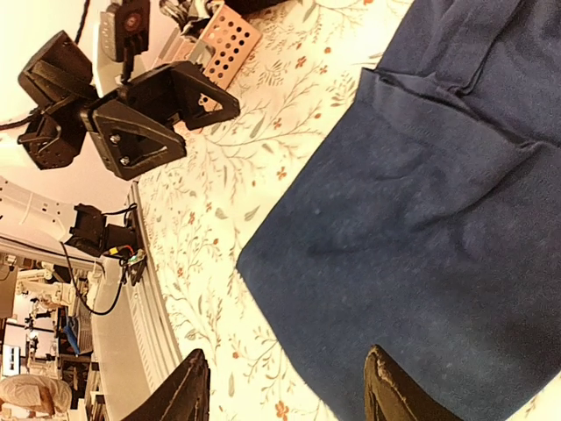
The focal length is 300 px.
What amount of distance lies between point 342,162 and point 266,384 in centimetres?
19.7

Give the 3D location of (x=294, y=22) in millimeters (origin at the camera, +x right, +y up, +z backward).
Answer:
(16, 250, -348)

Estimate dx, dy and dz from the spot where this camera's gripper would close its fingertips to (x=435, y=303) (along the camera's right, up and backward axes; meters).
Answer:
(0.077, 0.004, -0.040)

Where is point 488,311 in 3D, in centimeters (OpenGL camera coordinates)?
(9.9, -4.9, -11.4)

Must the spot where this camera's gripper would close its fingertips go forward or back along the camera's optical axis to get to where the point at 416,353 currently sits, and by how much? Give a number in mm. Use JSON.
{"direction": "forward", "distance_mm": 42}

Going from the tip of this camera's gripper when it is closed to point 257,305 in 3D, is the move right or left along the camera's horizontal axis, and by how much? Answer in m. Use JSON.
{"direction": "left", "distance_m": 0.023}

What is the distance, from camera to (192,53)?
1.184ft

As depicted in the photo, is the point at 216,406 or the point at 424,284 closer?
the point at 424,284

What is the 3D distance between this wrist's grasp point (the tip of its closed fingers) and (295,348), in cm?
11.1

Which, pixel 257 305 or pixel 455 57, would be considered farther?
pixel 257 305

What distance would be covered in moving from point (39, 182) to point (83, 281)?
2.308 ft

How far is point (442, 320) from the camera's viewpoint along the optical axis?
12.8 centimetres

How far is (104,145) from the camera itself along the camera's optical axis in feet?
0.665

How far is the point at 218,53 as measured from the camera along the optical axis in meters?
0.386

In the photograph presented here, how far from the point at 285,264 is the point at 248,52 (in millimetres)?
338

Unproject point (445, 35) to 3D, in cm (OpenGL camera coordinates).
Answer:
(11.2, 11.8, -15.9)

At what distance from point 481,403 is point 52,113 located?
42.2cm

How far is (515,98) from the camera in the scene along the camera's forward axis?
0.135m

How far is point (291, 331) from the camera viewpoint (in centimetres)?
20.1

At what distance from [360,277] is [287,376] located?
0.114 metres

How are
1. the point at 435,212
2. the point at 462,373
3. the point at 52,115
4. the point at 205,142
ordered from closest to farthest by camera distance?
the point at 462,373 → the point at 435,212 → the point at 52,115 → the point at 205,142

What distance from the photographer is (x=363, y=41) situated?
0.247m

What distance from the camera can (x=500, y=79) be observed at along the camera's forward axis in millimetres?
142

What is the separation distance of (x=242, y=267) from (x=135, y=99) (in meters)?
0.174

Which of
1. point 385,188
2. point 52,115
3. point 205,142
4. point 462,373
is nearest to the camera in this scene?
point 462,373

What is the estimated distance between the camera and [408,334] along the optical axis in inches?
5.59

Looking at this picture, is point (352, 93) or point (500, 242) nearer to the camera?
point (500, 242)
